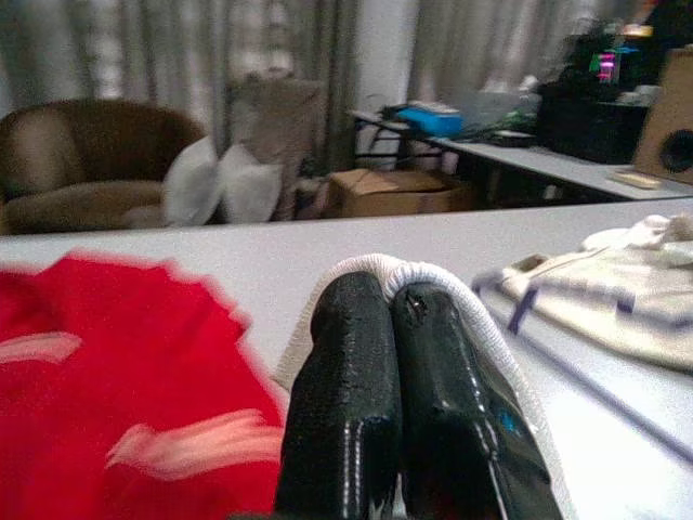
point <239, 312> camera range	40.4 cm.
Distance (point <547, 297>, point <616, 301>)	7.6 cm.
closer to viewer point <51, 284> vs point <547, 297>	Point <51, 284>.
